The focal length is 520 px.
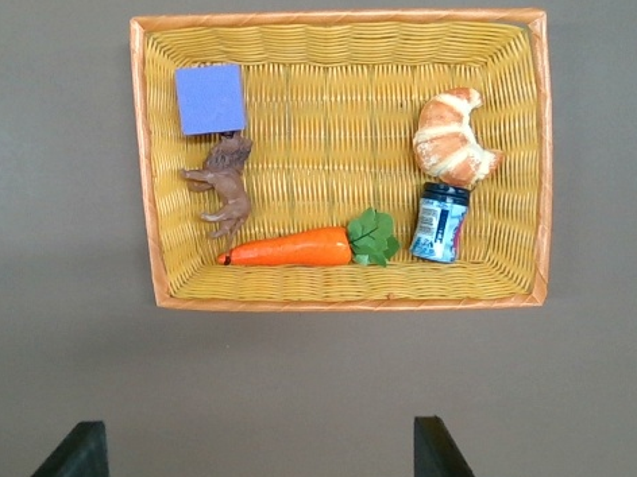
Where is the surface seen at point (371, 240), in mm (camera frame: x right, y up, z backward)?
(54, -2, -540)

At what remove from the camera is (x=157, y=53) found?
0.498 meters

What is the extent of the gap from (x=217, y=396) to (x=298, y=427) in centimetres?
10.0

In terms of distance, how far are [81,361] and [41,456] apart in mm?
129

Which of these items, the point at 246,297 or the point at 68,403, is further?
the point at 68,403

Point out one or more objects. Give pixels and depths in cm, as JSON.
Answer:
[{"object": "yellow basket", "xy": [342, 302], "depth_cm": 52.4}]

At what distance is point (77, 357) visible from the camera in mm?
585

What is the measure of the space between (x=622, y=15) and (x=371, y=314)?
16.21 inches

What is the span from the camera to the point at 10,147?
55.6cm

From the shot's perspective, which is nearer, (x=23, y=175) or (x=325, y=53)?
(x=325, y=53)

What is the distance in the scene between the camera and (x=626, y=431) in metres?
0.609

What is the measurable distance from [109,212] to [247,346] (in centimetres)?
21.4

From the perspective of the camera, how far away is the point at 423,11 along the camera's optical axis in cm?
47.7

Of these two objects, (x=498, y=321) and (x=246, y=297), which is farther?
(x=498, y=321)

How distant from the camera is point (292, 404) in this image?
597 millimetres

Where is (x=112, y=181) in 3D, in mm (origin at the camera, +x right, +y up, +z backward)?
(-225, 63, -562)

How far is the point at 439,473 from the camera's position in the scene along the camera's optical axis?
122mm

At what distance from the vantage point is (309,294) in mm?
529
